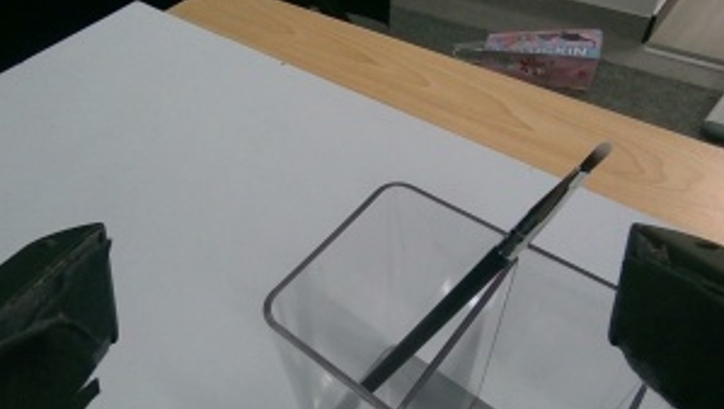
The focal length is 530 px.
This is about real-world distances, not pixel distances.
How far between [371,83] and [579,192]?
0.594 feet

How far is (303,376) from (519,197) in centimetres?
19.1

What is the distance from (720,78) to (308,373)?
5.270ft

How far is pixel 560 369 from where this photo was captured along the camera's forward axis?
174mm

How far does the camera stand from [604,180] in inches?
13.09

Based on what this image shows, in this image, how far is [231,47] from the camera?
418mm

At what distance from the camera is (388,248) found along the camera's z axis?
0.578 ft

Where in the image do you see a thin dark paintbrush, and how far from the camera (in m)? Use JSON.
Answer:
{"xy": [478, 281], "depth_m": 0.152}

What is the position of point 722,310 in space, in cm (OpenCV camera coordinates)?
(4.8, 1.4, 7.4)

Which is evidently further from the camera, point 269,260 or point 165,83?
point 165,83

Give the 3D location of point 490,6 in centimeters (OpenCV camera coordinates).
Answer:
(39.4, -61.9, 170.2)

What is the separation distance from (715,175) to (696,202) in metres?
0.028

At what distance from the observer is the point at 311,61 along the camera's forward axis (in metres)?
0.436

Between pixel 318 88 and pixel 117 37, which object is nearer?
pixel 318 88

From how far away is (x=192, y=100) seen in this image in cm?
37.2

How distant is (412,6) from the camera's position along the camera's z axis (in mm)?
1734

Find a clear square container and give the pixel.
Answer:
(349,294)

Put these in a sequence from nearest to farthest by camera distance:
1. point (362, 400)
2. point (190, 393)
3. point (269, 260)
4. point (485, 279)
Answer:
point (362, 400) → point (485, 279) → point (190, 393) → point (269, 260)

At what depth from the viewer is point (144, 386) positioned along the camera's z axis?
0.227 m
